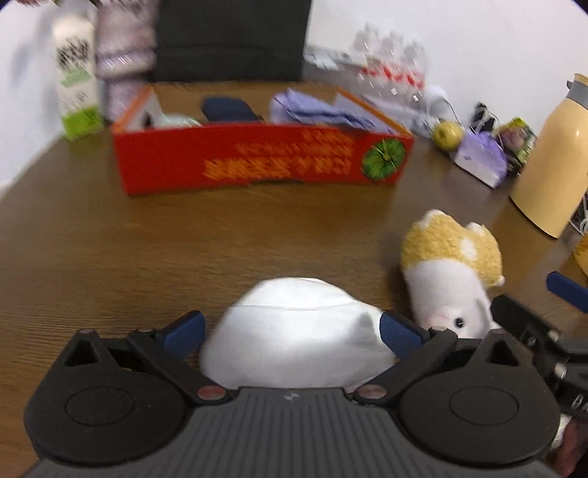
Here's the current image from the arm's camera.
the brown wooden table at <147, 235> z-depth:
21cm
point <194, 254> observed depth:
20cm
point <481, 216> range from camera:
33cm
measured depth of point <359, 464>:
4cm
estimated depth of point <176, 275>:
18cm
